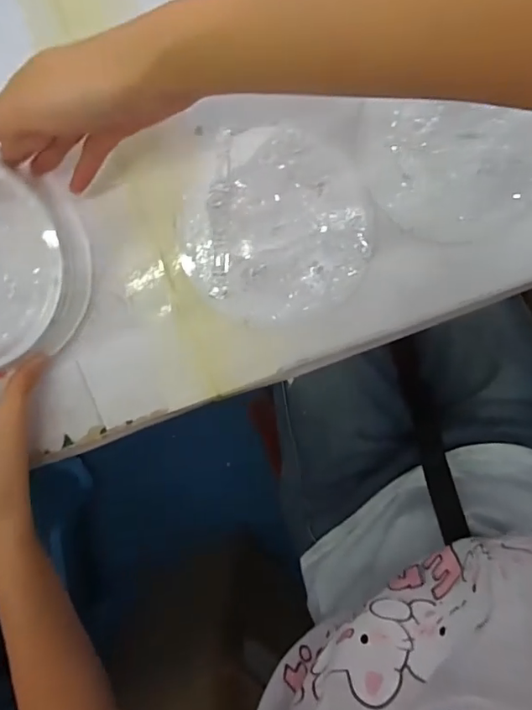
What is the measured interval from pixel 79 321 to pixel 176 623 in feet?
2.50

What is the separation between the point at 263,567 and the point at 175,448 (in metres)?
0.27

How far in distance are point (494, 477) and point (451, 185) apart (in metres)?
0.31

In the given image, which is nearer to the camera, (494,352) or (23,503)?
(23,503)

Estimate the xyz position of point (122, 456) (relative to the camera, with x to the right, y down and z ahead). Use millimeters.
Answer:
(-284, 203, 1041)

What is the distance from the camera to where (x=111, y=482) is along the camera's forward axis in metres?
1.05

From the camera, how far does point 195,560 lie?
0.97 m

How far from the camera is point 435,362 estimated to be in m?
0.61

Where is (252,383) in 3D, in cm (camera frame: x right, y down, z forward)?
(-1.0, 2.1, 38.2)

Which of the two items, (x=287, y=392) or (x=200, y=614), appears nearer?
(x=287, y=392)

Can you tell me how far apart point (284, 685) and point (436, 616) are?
107 mm

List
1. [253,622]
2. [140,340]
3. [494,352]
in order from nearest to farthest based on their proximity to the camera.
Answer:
[140,340] → [494,352] → [253,622]

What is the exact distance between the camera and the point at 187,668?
906 mm

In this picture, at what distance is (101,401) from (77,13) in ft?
0.85

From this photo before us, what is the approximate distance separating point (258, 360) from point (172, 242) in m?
0.10

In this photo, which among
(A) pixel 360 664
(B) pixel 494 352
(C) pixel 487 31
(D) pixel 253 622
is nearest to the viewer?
(C) pixel 487 31

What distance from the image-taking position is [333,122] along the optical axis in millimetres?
340

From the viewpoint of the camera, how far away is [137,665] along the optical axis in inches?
36.60

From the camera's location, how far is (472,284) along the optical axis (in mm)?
375

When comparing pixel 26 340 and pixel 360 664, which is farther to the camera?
pixel 26 340

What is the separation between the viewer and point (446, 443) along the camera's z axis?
22.57 inches

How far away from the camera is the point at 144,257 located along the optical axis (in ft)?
1.20

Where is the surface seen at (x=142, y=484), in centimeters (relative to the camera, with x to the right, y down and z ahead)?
(-24.2, 25.4, 102.6)
